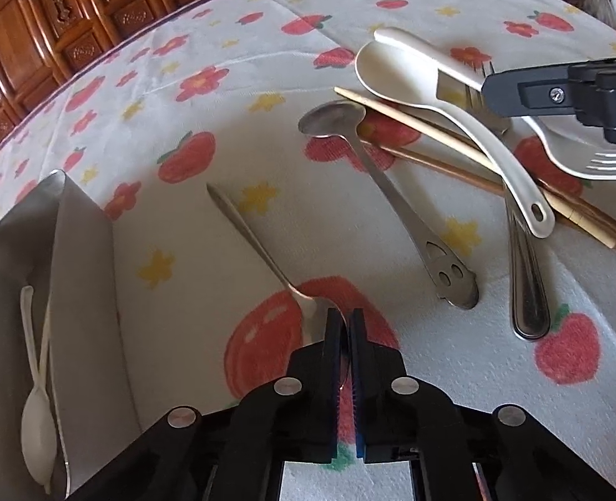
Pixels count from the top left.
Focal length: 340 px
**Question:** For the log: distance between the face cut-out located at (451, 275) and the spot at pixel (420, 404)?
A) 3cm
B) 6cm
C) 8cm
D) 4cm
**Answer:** C) 8cm

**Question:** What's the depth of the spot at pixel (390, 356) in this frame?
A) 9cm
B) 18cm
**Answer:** A) 9cm

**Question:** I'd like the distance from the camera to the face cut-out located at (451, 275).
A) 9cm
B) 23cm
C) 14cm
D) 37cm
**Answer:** C) 14cm

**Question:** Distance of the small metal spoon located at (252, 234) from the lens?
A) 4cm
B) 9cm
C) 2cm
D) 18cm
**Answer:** D) 18cm

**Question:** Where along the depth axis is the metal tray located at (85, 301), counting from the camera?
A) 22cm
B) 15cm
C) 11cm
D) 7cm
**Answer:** B) 15cm

